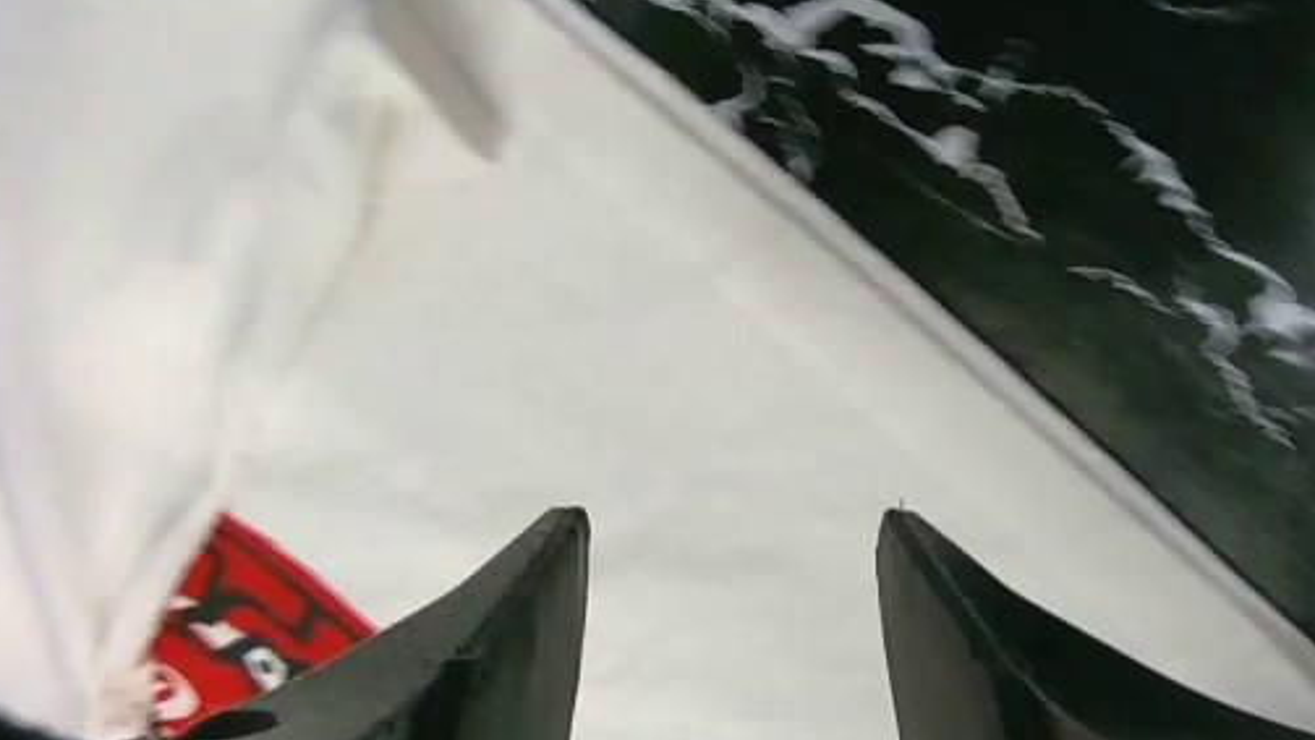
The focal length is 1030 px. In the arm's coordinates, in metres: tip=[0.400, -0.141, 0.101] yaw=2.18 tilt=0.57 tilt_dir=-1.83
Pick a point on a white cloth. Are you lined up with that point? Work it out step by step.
White cloth: at (602, 315)
Spot straight below the gripper: (894, 322)
Gap right in the picture ≈ -0.073 m
Gap up in the picture ≈ -0.009 m
Picture right, in the arm's axes = (cos(yaw), sin(yaw)) = (cos(2.18), sin(2.18)) = (-0.572, 0.820)
Picture up, in the arm's axes = (-sin(yaw), cos(yaw)) = (-0.820, -0.572)
Move = gap right * picture right + gap up * picture up = -0.073 * (-0.572, 0.820) + (-0.009) * (-0.820, -0.572) = (0.049, -0.055) m
New position = tip + move = (0.400, -0.141) + (0.049, -0.055) = (0.449, -0.196) m
Length of the move = sqrt(0.049^2 + (-0.055)^2) = 0.074 m
Lined up (within 0.02 m)? 0.074 >= 0.02, so no
